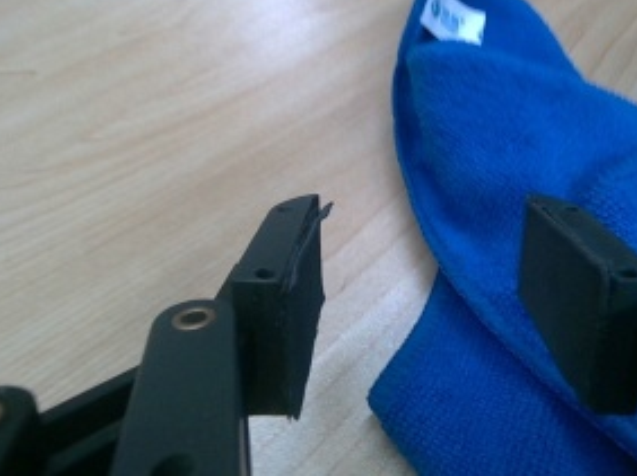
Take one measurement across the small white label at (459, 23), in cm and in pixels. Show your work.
Actual size ≈ 2.8 cm
Endpoints: (428, 1), (481, 40)
Apparent size = √((481 - 428)² + (40 - 1)²) = 66 px
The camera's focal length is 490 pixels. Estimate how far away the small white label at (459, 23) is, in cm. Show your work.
Depth = focal length · actual size / apparent size = 490 · 2.8 / 66 = 20.8 cm
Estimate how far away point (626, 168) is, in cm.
11.9
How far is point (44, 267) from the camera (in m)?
0.157
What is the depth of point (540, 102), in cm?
14.3
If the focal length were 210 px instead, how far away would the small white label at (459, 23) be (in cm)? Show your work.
Depth = focal length · actual size / apparent size = 210 · 2.8 / 66 = 8.9 cm
